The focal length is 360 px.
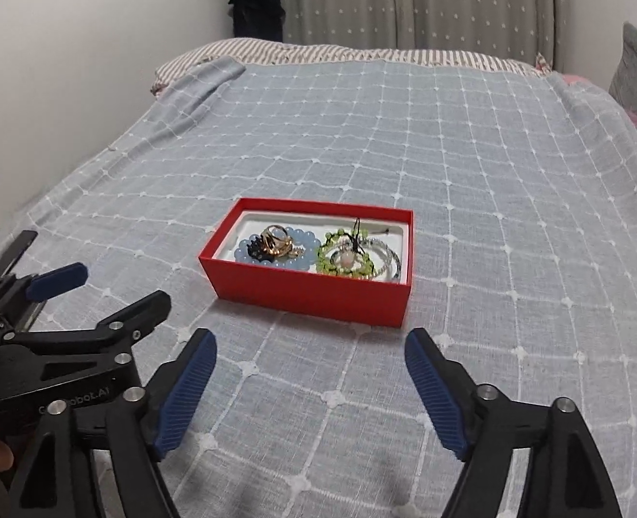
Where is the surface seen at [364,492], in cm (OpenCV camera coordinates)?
(2.9, 14.4, 14.4)

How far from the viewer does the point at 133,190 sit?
48.5 centimetres

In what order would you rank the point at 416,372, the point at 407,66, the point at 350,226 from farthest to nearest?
1. the point at 407,66
2. the point at 350,226
3. the point at 416,372

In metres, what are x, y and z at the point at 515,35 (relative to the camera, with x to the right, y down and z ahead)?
(1.273, -1.417, 1.209)

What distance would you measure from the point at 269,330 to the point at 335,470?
129 mm

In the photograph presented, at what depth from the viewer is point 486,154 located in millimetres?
490

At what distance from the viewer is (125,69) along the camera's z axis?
1.189 metres

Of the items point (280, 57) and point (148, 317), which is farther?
point (280, 57)

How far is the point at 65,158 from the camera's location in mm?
1056

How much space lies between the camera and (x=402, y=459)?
158mm

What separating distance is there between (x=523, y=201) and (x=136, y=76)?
189.5cm

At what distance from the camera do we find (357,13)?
1588 millimetres

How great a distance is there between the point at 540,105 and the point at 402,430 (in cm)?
76.9

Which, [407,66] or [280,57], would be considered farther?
[280,57]

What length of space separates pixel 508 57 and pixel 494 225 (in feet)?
6.259

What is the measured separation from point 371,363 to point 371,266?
7.8 centimetres

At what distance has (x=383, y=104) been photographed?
65.5 cm

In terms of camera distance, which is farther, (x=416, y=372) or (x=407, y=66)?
(x=407, y=66)

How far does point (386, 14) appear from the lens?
4.980 ft

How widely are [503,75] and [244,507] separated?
0.971m

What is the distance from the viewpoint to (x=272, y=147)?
21.38 inches

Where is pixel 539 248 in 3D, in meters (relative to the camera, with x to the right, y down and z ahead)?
(0.266, -0.012, 0.292)

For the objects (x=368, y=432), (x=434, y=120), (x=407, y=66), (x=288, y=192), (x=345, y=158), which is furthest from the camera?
(x=407, y=66)
